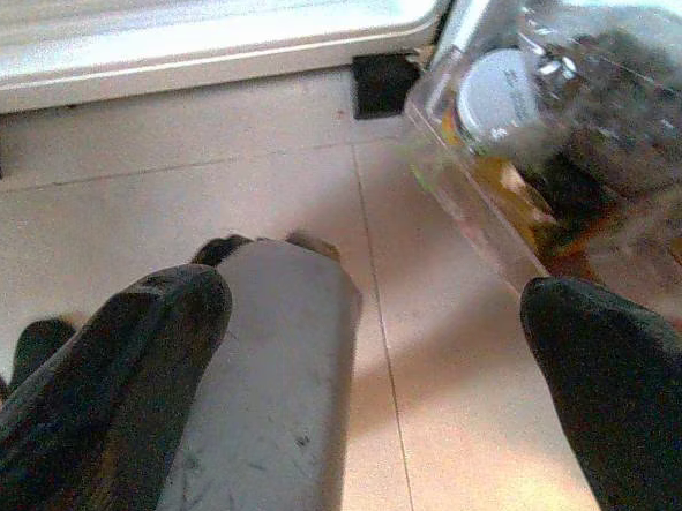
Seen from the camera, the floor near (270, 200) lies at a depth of 56.3 centimeters.
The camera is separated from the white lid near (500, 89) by 30.8 centimeters.
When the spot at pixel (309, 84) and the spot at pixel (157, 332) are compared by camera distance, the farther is the spot at pixel (309, 84).
